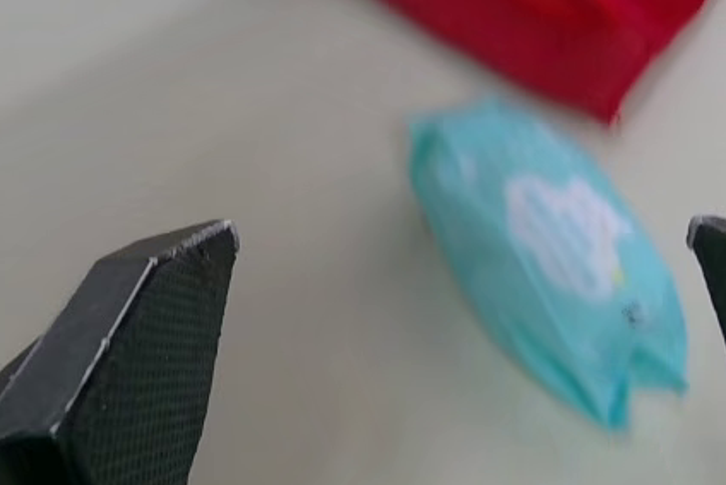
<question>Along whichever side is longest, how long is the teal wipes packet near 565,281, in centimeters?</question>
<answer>About 9.1 centimeters, I think.</answer>
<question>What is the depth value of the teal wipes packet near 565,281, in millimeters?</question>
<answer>That's 169 millimeters.</answer>
